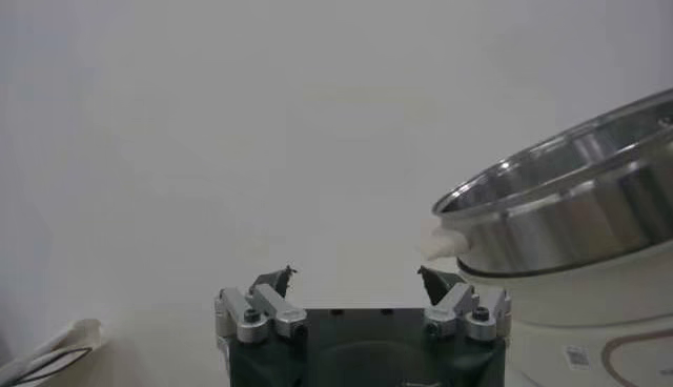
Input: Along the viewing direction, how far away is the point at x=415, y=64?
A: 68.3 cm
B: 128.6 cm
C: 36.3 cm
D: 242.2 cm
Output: A
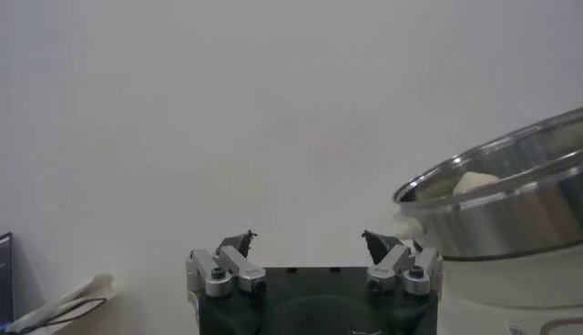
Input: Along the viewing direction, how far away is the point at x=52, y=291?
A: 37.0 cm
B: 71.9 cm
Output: B
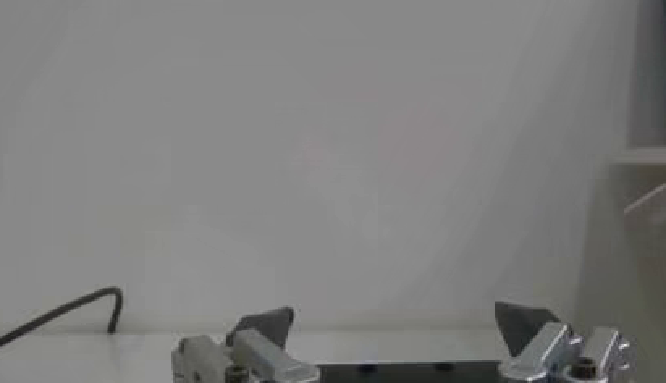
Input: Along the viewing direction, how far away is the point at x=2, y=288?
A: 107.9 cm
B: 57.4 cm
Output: B
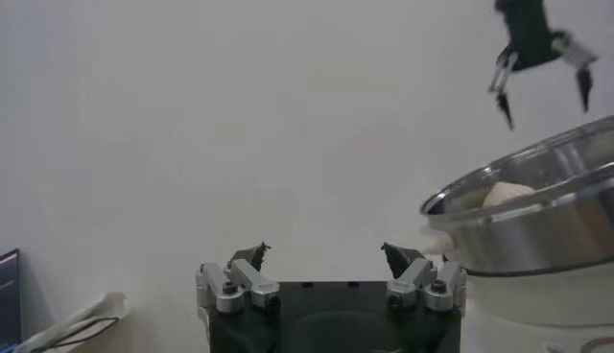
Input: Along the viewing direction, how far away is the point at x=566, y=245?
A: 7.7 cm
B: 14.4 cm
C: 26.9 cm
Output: C
